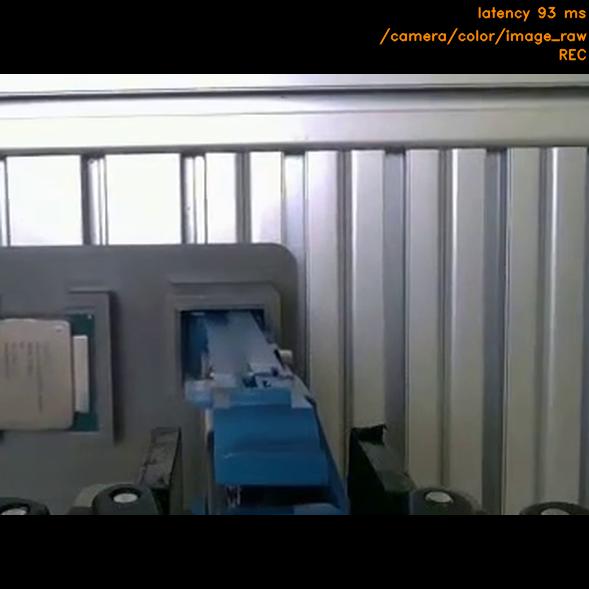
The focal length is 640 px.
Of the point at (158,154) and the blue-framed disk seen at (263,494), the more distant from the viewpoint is the point at (158,154).
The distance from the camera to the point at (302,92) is 24.8 cm.
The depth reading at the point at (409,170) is 25.6 cm.
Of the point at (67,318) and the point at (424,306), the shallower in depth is the point at (67,318).
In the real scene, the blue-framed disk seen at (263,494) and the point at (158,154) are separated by 16.5 cm, point to point.
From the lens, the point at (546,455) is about 27.6 cm away.
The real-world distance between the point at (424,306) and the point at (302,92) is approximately 9.8 cm.
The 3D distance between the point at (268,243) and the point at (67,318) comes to 8.1 cm.
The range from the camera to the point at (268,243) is 24.7 cm.
